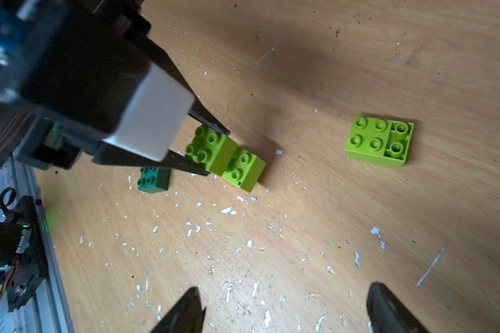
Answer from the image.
[INFO] the lime green studded brick seen at (377, 144) offset from fingertips along pointing direction (cm): 11.6
[INFO] lateral gap from the fingertips to the lime green studded brick seen at (377, 144) (cm; use signs: + is right): +7.7
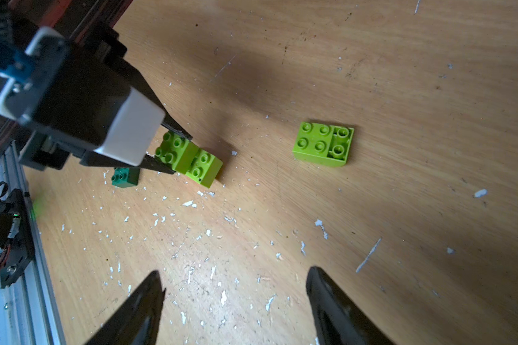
[INFO] the lime green studded brick seen at (321, 144) offset from fingertips along pointing direction (cm): 11.7
[INFO] lateral gap from the fingertips to the lime green studded brick seen at (321, 144) (cm; use signs: + is right): +8.3
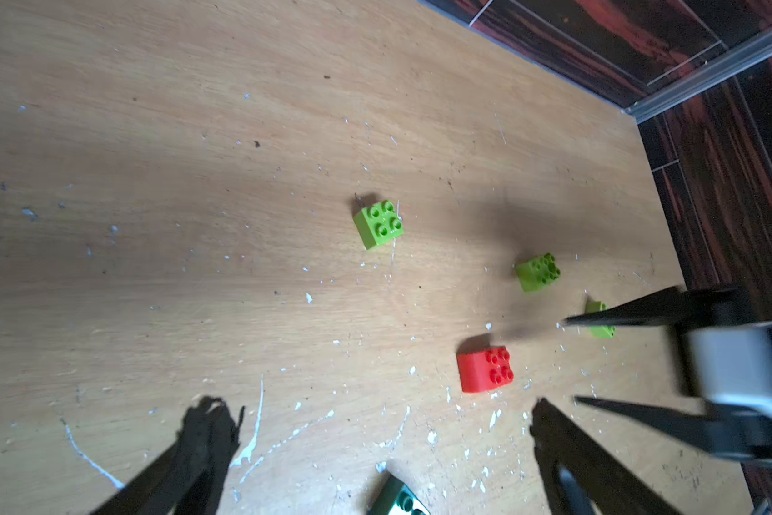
[INFO] the red plastic brick seen at (483, 368) offset from fingertips along pointing direction (cm): 13.9
[INFO] lateral gap from the fingertips to the red plastic brick seen at (483, 368) (cm; positive means right): +9.7
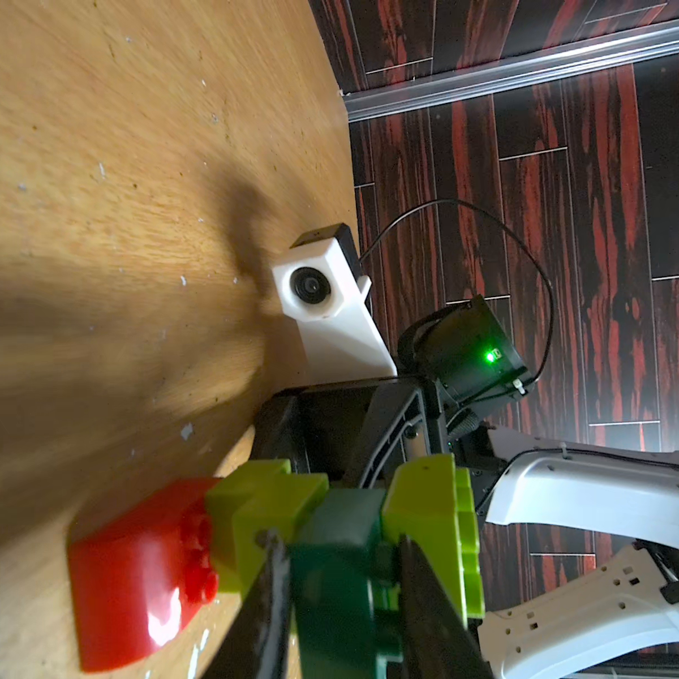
[INFO] the lime green brick seen at (247, 486) offset from fingertips along pointing direction (cm): 3.4
[INFO] lateral gap from the fingertips to the lime green brick seen at (247, 486) (cm; count right as positive): -3.1
